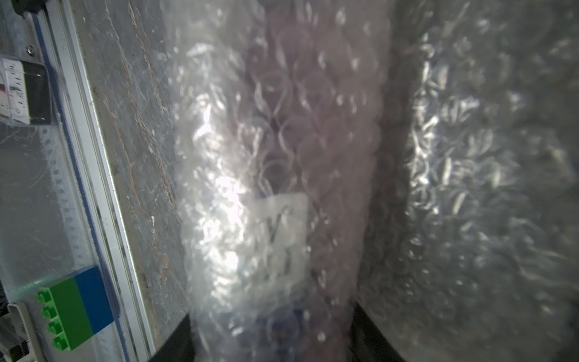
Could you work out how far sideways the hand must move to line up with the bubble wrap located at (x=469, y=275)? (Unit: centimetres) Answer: right 7.9
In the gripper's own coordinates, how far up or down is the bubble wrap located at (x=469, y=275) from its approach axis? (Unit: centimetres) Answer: up 1.6
